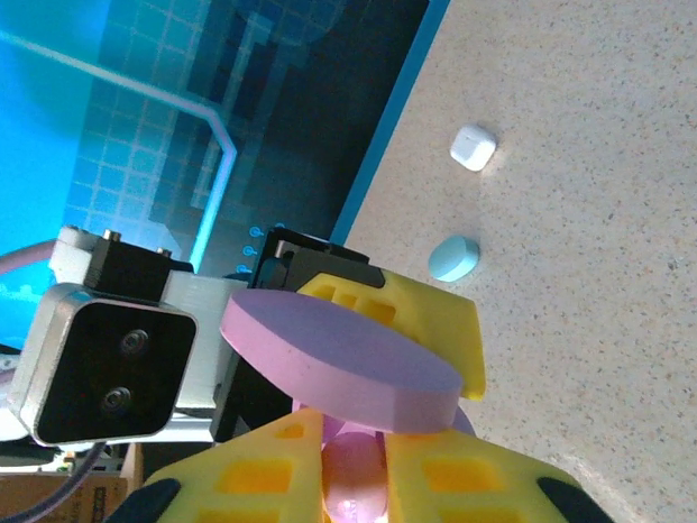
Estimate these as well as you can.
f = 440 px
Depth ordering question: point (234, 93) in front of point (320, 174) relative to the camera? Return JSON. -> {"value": true}
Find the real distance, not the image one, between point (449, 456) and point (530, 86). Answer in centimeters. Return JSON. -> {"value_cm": 48.4}
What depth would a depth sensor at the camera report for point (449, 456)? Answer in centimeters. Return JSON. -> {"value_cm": 6.9}
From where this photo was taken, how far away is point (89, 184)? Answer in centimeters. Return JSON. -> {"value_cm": 63.1}
